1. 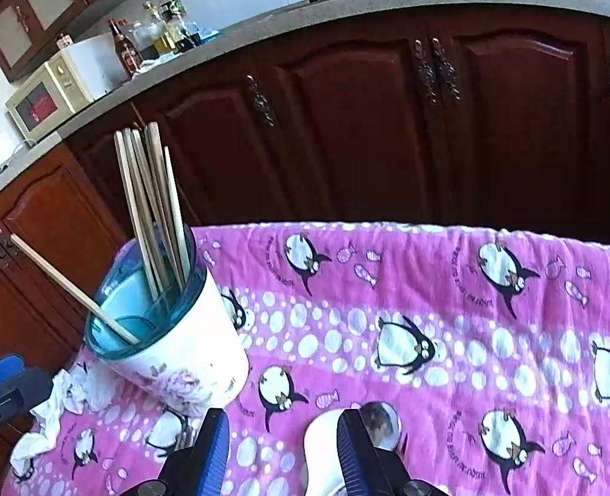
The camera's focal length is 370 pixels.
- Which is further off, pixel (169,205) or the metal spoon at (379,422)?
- pixel (169,205)
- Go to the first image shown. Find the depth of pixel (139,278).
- 0.318 metres
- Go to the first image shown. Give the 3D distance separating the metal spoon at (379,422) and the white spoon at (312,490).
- 0.067 metres
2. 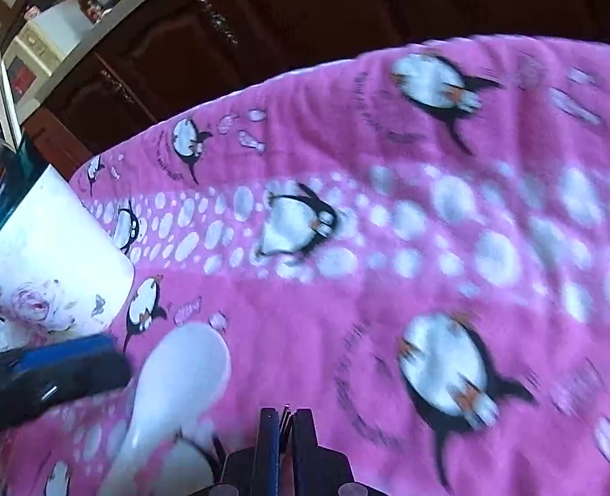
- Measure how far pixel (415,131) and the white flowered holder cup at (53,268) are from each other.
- 0.228 metres
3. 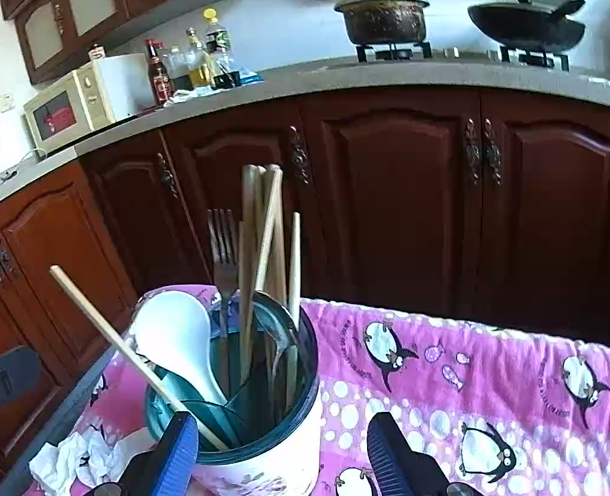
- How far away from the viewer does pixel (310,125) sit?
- 0.828 metres
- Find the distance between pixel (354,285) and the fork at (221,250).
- 0.786 metres
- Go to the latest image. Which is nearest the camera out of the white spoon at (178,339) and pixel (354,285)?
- the white spoon at (178,339)
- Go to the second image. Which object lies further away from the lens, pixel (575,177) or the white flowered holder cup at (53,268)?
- the white flowered holder cup at (53,268)
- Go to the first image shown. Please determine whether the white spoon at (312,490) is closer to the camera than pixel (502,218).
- yes
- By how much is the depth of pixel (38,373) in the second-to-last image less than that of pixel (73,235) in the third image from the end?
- 1.032 metres
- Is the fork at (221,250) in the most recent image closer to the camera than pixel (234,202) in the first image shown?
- yes
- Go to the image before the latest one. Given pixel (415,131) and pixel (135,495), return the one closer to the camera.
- pixel (135,495)
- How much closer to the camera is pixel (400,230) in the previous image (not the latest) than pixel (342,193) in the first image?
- 0.826 metres
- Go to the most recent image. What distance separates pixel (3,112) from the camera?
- 1.173 metres
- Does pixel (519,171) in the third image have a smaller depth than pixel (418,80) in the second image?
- no
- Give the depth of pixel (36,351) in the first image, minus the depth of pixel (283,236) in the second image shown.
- 0.755 metres
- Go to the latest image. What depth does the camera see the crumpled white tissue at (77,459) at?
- 0.270 metres
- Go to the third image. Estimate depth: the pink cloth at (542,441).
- 0.234 metres
